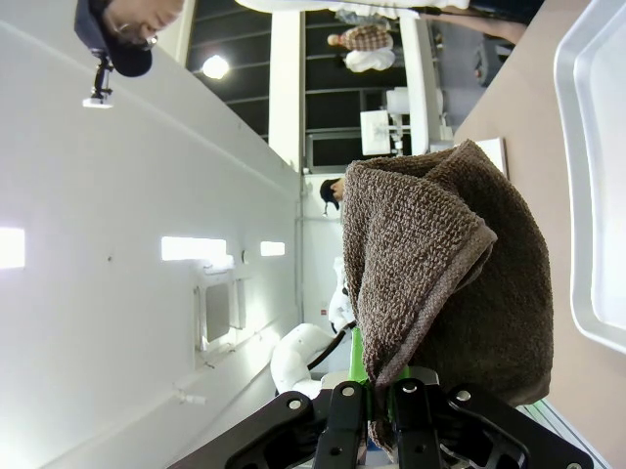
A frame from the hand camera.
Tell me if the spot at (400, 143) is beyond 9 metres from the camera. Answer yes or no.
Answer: no
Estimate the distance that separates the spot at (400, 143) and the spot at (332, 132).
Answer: 1.79 metres
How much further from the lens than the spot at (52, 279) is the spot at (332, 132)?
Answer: 5.00 metres
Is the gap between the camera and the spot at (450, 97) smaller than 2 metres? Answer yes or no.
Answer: no
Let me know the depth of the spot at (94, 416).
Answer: 1.62 metres
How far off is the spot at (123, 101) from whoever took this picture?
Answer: 1.99 metres
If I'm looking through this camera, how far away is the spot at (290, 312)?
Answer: 5.65 metres
